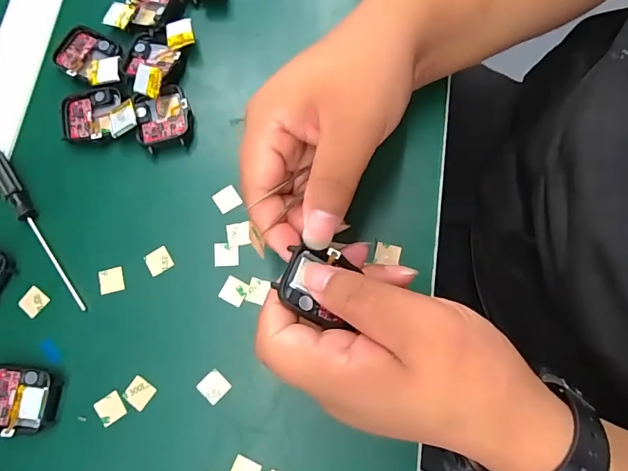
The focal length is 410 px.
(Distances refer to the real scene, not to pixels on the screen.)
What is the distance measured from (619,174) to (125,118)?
1.004 feet

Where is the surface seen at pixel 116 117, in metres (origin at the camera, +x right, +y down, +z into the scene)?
(-0.131, -0.078, 0.271)

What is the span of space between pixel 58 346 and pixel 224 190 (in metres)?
0.14

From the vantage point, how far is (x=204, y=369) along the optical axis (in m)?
0.25

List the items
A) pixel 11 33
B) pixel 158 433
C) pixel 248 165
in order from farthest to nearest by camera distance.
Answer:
pixel 11 33 > pixel 158 433 > pixel 248 165

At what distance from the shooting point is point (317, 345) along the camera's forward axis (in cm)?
18.6

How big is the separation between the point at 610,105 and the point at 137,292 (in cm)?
31.7

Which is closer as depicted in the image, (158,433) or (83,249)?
(158,433)

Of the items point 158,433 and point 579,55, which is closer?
point 158,433

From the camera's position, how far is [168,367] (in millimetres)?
252

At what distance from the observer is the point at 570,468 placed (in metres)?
0.18

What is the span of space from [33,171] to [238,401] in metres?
0.21

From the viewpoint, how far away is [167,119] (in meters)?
0.28

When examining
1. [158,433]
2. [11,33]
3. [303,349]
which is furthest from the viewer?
[11,33]

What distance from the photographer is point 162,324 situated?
0.26 meters

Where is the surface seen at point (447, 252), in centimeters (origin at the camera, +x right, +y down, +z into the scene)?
(12.8, 1.6, 40.3)

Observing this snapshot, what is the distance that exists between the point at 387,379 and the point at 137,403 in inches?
6.34

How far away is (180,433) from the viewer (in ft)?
0.80

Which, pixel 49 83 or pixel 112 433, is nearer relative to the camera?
pixel 112 433

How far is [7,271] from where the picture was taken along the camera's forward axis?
0.858ft

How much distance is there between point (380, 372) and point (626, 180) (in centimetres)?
18.9

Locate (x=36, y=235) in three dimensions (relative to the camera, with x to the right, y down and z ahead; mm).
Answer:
(-186, 0, 271)

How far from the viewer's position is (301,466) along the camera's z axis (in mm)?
238
